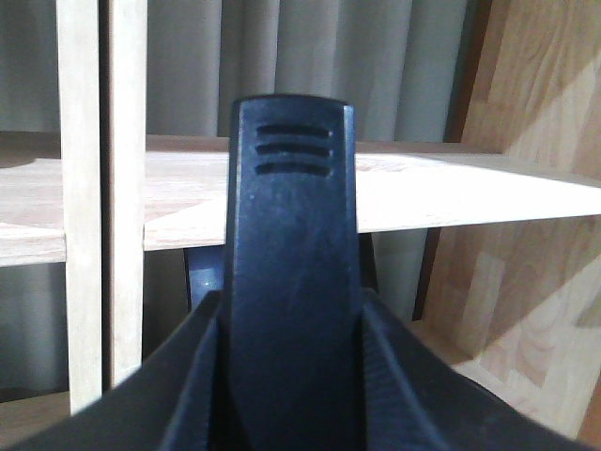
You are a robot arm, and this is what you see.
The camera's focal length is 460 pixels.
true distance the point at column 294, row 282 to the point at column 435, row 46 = 77.3 centimetres.
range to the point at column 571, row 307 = 63.1 centimetres.
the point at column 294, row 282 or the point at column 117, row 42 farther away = The point at column 117, row 42.
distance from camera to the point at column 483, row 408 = 7.0 centimetres.
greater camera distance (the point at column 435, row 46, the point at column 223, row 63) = The point at column 435, row 46.
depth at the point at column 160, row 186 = 34.8 centimetres.
